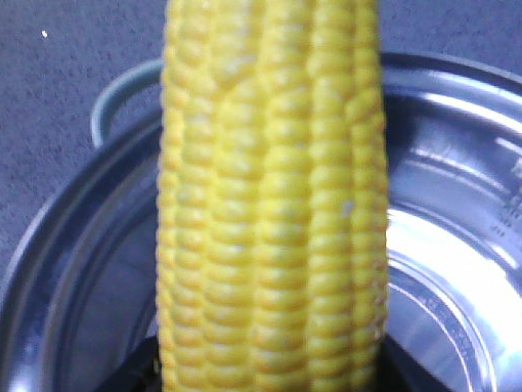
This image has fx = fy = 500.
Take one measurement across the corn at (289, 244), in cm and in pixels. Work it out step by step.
True size ≈ 4.2 cm
Opposite edges: (158, 243), (385, 246)
Size in the image = √((385 − 158)² + (246 − 243)²) = 227 px
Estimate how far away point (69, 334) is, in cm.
17.3
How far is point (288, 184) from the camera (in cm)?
8.3
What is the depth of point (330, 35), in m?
0.084
